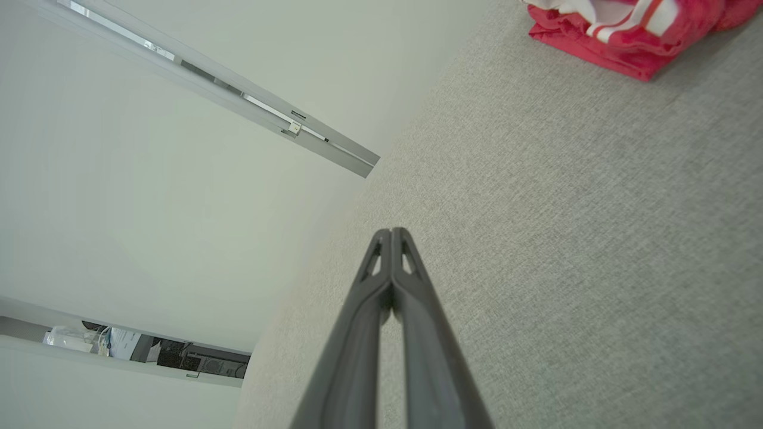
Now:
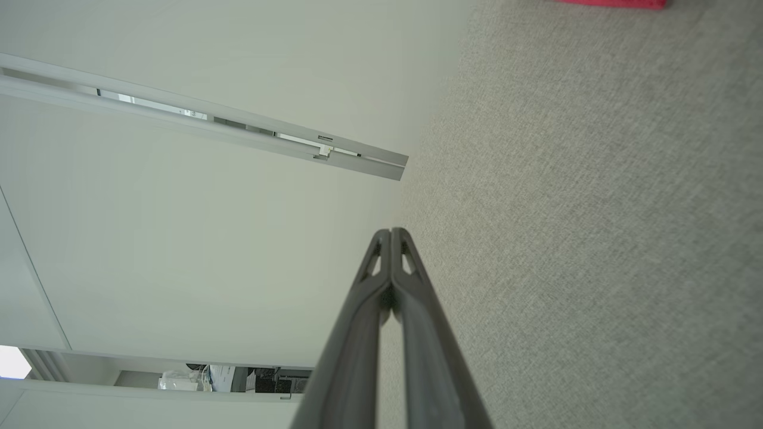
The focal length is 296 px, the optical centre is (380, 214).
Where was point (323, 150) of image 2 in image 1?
[293, 126]
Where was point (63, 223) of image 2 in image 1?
out of view
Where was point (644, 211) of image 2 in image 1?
[595, 253]
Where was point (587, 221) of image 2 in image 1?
[543, 252]
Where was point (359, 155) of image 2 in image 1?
[327, 140]
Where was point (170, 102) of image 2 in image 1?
[136, 32]
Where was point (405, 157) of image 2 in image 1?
[376, 156]
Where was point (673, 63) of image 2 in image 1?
[646, 130]
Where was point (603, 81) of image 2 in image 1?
[583, 130]
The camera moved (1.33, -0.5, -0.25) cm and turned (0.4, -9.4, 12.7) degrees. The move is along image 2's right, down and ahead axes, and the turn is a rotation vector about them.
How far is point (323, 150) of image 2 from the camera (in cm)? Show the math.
In image 1: (293, 126)
Lens distortion: small
With the camera's turn undone = (293, 126) rotated by (-0.4, 9.4, -12.7) degrees = (327, 147)
Parallax in x = 327 - 323 = 4 px, too small to triangulate
Depth ≈ 74.2 cm
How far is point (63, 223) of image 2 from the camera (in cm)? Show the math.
In image 1: out of view, so can't triangulate
Depth ≈ 77.9 cm
